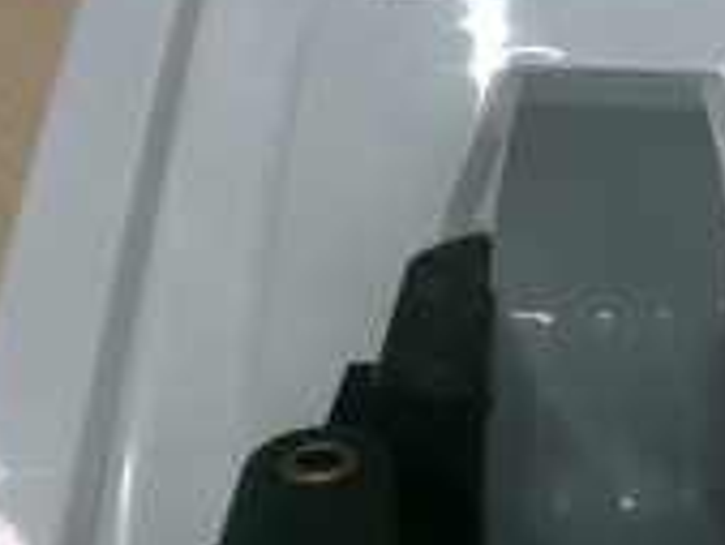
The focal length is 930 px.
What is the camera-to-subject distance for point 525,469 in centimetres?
8.3

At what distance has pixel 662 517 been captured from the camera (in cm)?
7.9

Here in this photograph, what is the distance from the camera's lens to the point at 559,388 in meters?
0.085

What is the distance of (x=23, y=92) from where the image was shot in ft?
1.017

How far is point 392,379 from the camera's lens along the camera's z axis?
7.7 cm

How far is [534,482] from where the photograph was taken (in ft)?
0.270
